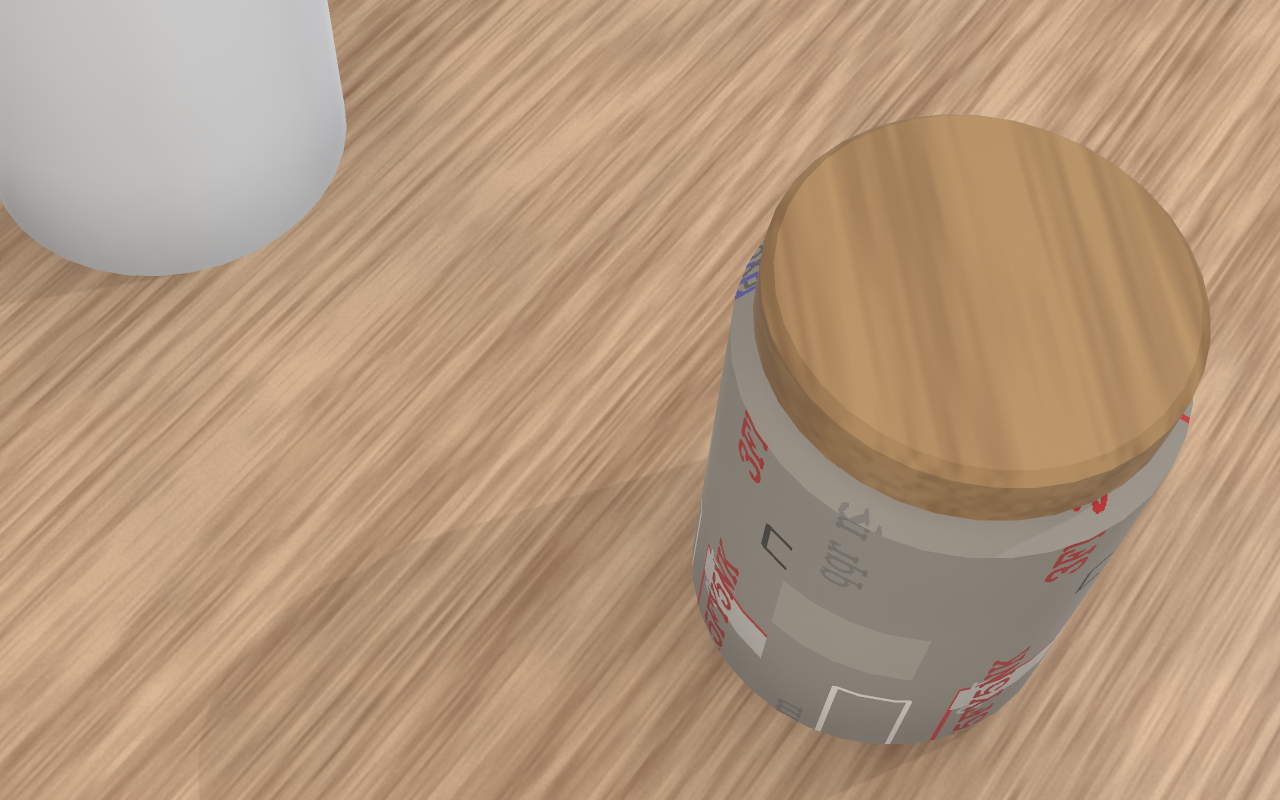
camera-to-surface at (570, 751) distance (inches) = 13.5
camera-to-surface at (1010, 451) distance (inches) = 9.9
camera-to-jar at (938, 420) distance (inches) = 9.9
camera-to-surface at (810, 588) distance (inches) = 11.5
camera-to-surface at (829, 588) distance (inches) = 11.3
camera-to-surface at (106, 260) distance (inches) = 15.5
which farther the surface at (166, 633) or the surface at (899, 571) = surface at (166, 633)
